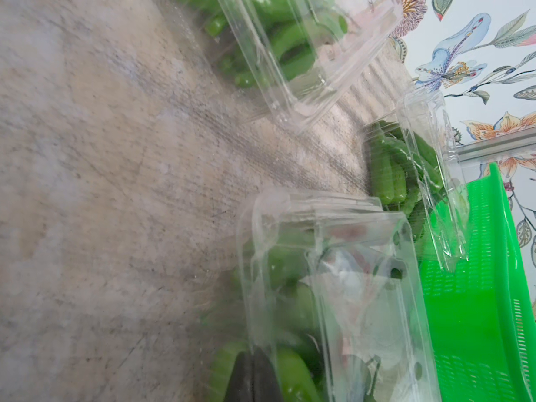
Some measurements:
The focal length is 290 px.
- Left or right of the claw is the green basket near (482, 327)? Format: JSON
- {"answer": "right"}
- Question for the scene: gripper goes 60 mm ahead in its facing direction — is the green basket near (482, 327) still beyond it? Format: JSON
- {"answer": true}
